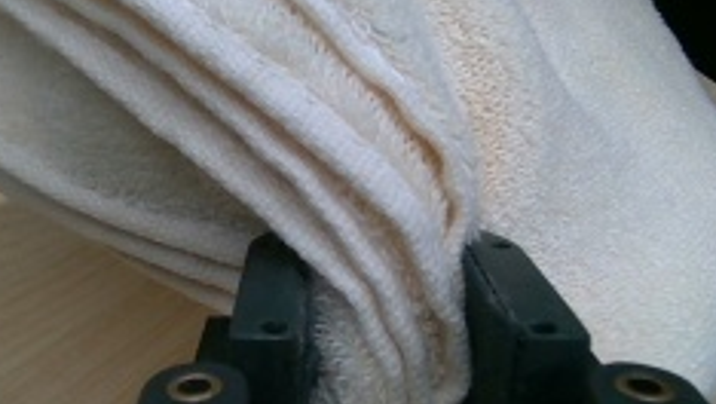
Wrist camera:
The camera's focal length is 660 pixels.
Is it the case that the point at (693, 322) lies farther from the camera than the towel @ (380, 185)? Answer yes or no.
yes
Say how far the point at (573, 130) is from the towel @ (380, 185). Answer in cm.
It comes to 5.5cm.
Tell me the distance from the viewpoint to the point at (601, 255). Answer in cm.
That's 12.1cm.
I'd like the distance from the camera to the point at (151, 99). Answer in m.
Looks like 0.083m.
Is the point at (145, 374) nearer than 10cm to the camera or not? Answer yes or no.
no
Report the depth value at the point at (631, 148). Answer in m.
It's about 0.142m away.
